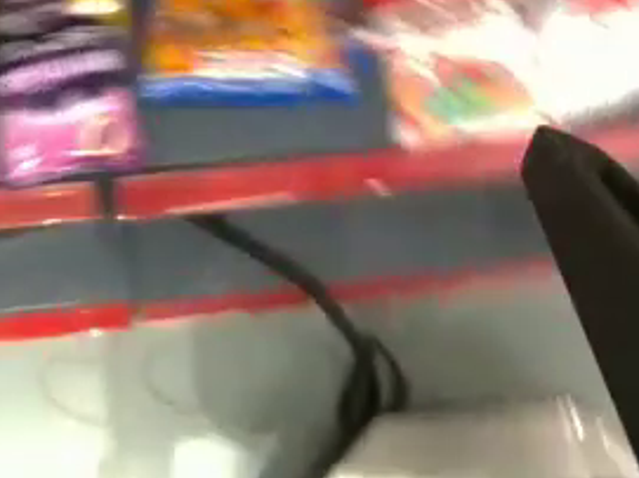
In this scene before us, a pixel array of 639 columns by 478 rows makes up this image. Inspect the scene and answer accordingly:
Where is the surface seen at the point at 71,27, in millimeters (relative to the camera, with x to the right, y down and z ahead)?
(-198, -170, 589)

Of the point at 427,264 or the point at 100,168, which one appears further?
the point at 427,264

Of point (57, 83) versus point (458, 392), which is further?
point (458, 392)

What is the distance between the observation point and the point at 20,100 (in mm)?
569

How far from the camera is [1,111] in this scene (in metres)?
0.567

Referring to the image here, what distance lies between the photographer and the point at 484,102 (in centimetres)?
64.3

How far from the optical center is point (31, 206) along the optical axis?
1.912 ft

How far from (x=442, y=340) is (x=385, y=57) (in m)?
0.575

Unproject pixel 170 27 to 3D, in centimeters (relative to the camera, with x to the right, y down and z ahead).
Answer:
(-11.6, -16.5, 58.6)

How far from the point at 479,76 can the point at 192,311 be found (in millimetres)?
498

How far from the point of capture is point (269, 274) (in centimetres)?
100.1

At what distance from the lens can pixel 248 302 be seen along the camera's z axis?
0.997m

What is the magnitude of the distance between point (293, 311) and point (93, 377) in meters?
0.289

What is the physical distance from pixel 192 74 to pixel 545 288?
73.5 cm

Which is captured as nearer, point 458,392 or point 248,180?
point 248,180

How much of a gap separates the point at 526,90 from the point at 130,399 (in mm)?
660

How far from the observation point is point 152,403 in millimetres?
1041

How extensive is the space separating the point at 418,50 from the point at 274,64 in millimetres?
116

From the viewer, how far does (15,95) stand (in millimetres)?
570

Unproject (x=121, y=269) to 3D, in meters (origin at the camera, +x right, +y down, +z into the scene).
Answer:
(-0.253, 0.041, 0.962)

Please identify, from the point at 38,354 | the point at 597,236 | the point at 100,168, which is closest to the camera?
the point at 597,236

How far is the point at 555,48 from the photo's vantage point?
2.157 feet

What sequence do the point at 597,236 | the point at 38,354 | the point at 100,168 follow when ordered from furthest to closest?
1. the point at 38,354
2. the point at 100,168
3. the point at 597,236
